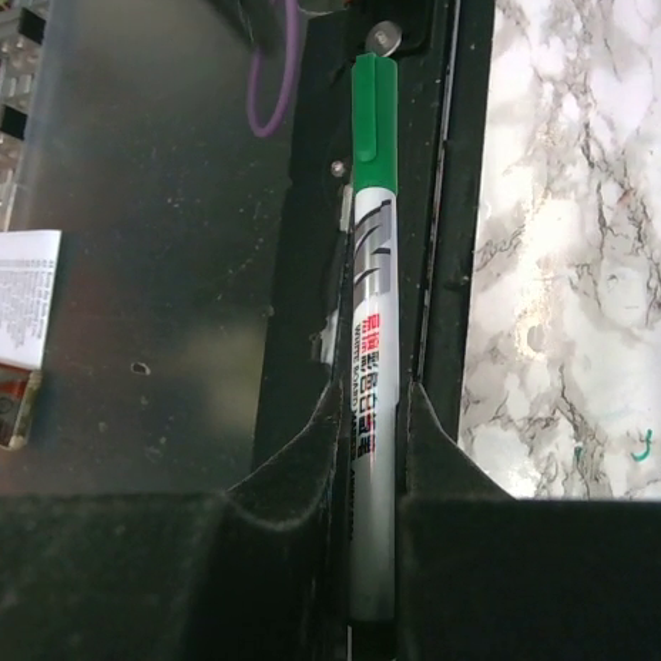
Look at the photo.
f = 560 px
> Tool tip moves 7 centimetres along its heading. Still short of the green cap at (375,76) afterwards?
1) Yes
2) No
2
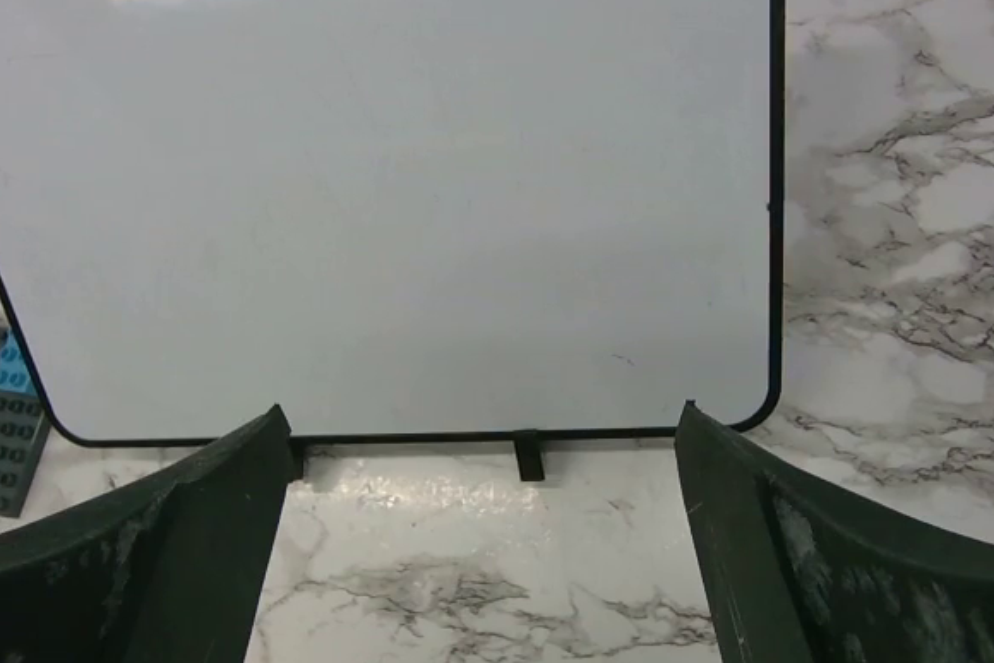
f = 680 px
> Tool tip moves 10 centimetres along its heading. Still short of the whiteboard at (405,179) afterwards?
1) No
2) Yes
2
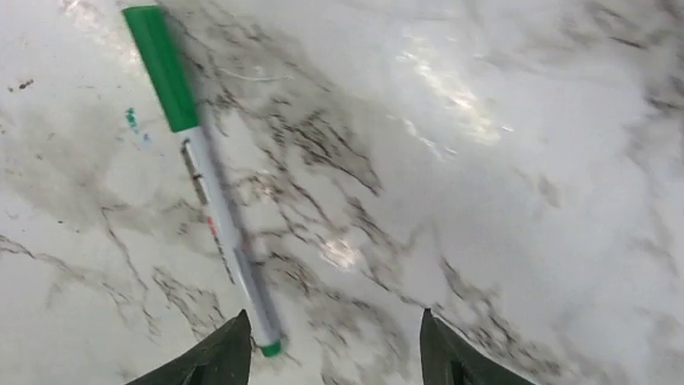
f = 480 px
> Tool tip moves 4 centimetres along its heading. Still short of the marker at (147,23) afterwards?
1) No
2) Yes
2
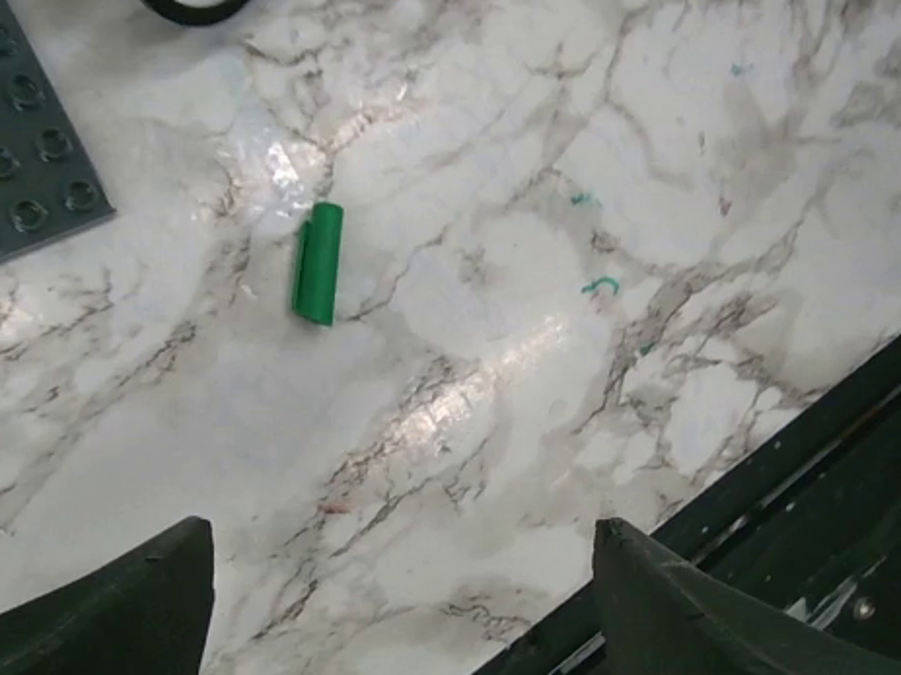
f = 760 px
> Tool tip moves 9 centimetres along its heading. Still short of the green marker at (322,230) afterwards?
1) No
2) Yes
2
